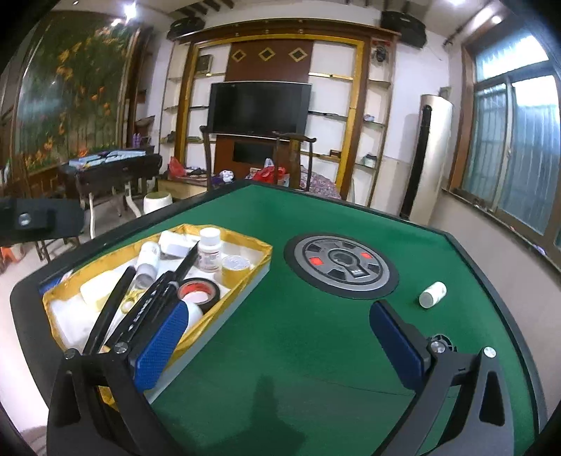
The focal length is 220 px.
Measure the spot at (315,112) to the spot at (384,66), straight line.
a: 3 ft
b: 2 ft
a
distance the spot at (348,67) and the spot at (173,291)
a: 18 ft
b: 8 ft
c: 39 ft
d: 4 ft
b
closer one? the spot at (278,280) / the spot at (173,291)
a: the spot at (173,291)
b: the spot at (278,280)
a
